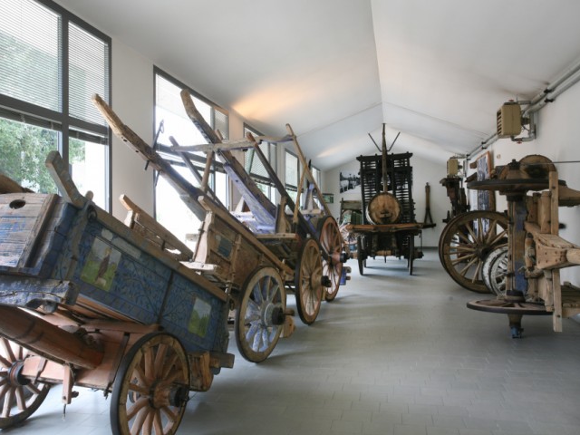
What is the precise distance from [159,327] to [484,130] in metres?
8.31

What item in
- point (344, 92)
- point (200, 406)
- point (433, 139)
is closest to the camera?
point (200, 406)

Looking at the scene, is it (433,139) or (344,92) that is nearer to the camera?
(344,92)

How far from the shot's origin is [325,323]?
15.7 ft

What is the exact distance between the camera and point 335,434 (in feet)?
7.46

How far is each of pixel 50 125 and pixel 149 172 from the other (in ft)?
4.26

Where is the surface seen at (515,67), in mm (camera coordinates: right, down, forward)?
(2688, -1791, 5242)

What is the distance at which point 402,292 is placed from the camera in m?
6.70

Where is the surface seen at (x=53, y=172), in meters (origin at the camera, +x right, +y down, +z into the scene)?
(-0.85, -0.16, 1.53)

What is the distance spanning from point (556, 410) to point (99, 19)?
4.54 metres

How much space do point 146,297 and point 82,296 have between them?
365 millimetres

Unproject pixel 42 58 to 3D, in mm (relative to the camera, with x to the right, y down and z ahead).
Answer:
(-1921, -1233, 3308)

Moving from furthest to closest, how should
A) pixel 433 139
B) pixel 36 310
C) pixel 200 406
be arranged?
pixel 433 139 → pixel 200 406 → pixel 36 310

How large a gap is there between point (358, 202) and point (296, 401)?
41.4 feet

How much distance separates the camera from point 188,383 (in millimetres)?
2208

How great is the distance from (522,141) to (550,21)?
231cm

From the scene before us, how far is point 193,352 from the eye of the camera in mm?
2477

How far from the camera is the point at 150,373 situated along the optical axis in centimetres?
207

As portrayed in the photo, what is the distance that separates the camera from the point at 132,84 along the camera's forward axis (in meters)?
4.41

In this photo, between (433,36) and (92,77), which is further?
(433,36)

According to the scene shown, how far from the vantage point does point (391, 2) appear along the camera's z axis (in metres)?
5.42

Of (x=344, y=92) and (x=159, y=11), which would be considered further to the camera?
(x=344, y=92)

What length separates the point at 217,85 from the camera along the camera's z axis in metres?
6.15
